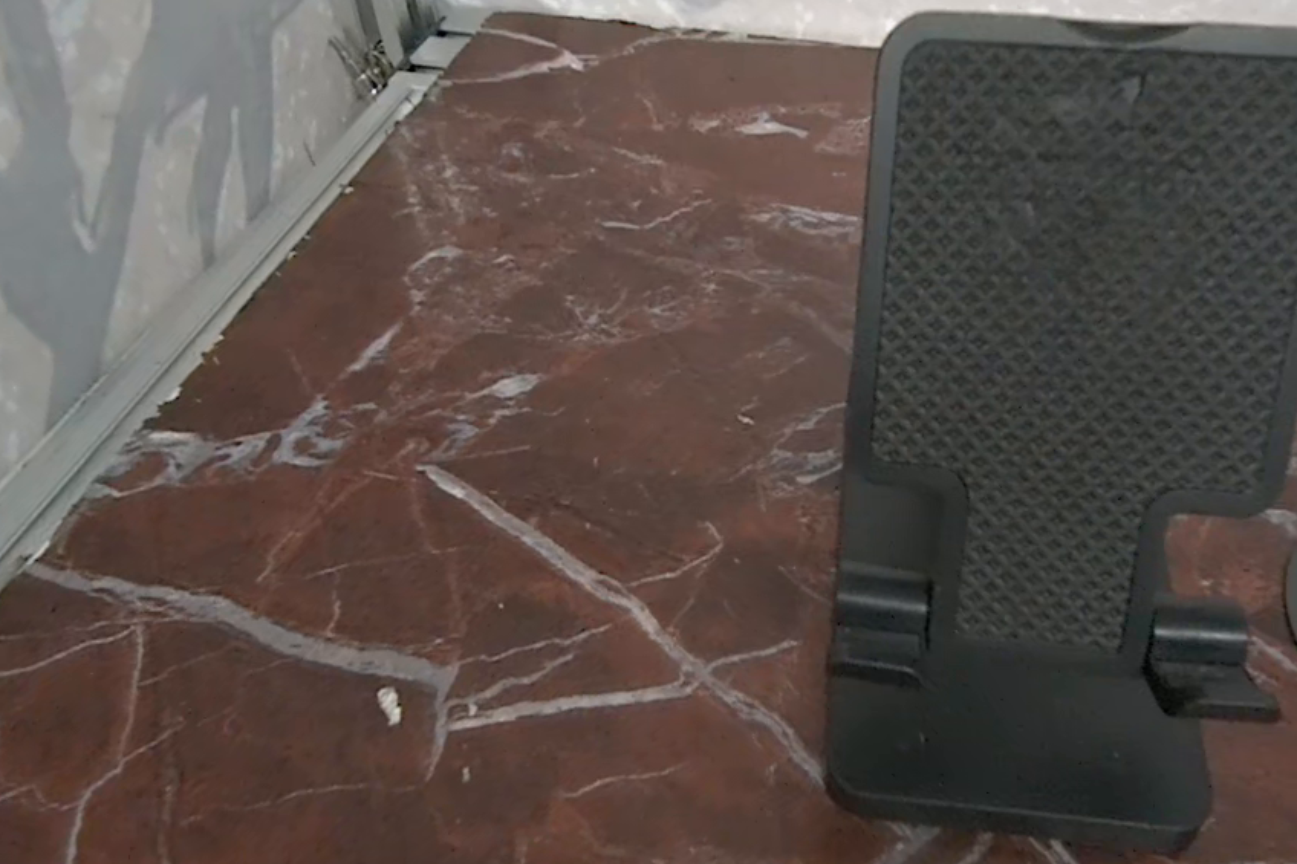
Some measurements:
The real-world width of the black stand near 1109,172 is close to 7 centimeters.
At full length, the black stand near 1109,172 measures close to 13 centimeters.
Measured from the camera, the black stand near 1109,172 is 15 centimeters away.
